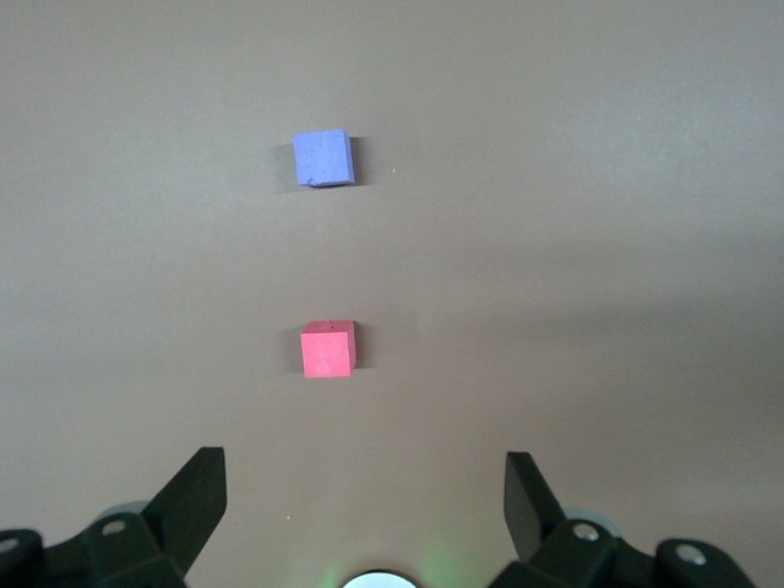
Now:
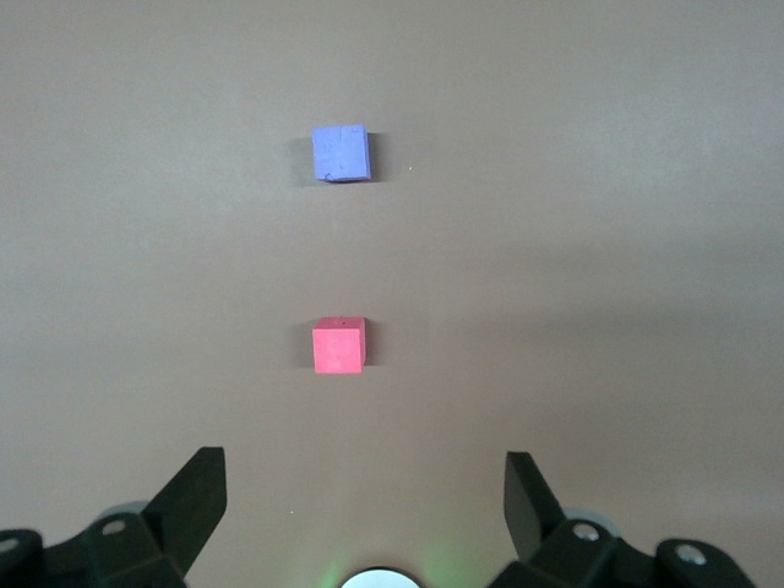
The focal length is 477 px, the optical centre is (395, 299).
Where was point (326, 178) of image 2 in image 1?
[309, 183]
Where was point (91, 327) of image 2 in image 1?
[83, 338]
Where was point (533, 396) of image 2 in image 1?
[524, 394]
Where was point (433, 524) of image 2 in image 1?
[429, 525]
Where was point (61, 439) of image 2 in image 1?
[57, 450]
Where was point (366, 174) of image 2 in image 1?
[349, 178]
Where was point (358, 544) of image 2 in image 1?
[355, 547]
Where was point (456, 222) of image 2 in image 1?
[441, 223]
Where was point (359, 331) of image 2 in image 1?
[347, 334]
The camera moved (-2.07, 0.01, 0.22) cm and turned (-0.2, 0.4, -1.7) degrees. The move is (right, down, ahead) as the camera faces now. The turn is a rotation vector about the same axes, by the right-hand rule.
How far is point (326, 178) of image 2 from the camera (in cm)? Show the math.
Match in image 1: (309, 183)
Lens distortion: small
Corrected for the turn = (309, 183) rotated by (0.2, -0.4, 1.7) degrees = (309, 179)
Parallax in x = 309 − 326 = -17 px
Pixels from centre = 309 − 395 = -86 px
Depth = (focal length × move right − pixels from centre × move ahead) / parallax = (477 × (-2.07) − (-86) × 0.22) / (-17) = (-987.39 − (-18.92)) / (-17) = -968.47 / (-17) = 57.0 cm
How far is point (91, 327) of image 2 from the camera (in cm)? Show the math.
Match in image 1: (83, 338)
Lens distortion: small
Corrected for the turn = (83, 338) rotated by (0.2, -0.4, 1.7) degrees = (77, 327)
Parallax in x = 77 − 91 = -14 px
Pixels from centre = 77 − 395 = -318 px
Depth = (focal length × move right − pixels from centre × move ahead) / parallax = (477 × (-2.07) − (-318) × 0.22) / (-14) = (-987.39 − (-69.96)) / (-14) = -917.43 / (-14) = 65.5 cm
